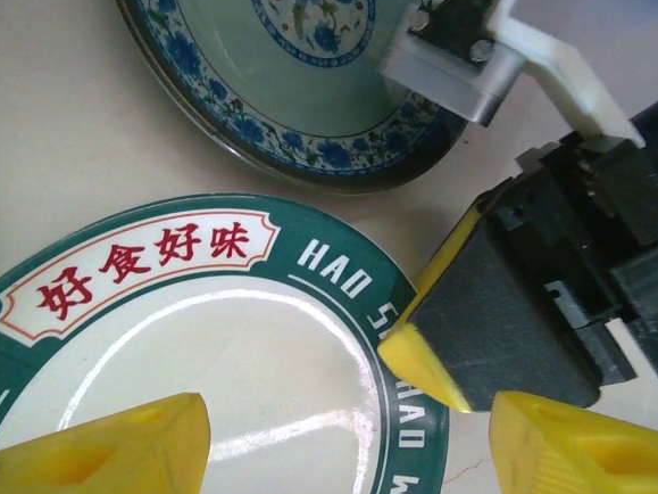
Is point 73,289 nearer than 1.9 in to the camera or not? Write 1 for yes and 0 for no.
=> 0
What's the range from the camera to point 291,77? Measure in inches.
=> That's 6.2 in.
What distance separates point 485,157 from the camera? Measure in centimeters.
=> Around 21.9 cm.
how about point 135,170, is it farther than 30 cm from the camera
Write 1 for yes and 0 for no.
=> 0
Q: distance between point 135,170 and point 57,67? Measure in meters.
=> Roughly 0.033 m in a straight line.
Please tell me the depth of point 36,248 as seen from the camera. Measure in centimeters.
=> Maybe 12.3 cm.
